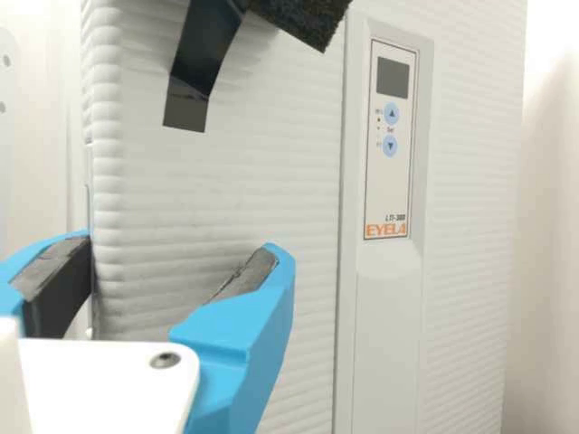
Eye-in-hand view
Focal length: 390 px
Q: Can you tell how far pixel (546, 220) is from the camera, in inches? Number only.
A: 12.5
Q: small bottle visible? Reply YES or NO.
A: NO
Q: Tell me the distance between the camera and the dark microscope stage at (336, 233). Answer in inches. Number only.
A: Dark microscope stage not found
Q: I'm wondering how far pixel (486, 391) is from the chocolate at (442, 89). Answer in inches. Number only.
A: No chocolate in this image
Q: Locate a panel with one point.
A: (390, 186)
Q: Pixel (342, 273) is how far from the camera, in inches? Number only.
A: 7.9
Q: Locate a ribbed white door and estimate the distance from the camera (inches).
A: (226, 181), 6.4 inches
